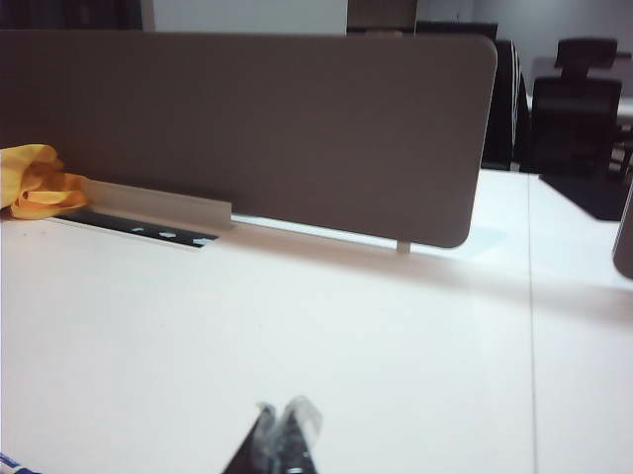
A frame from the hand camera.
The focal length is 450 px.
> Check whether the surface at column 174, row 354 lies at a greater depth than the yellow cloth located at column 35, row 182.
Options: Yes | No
No
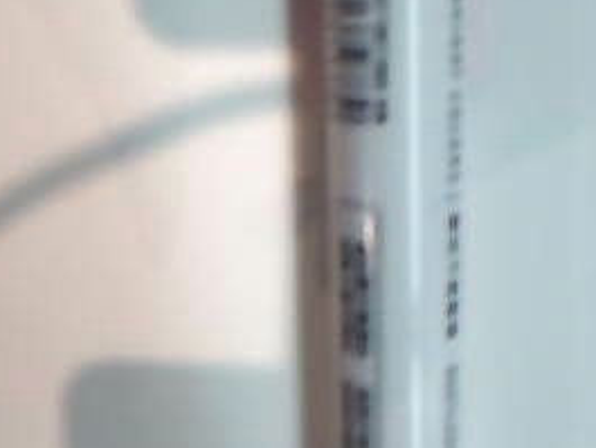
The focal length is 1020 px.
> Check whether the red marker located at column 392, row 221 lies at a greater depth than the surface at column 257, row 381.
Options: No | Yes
No
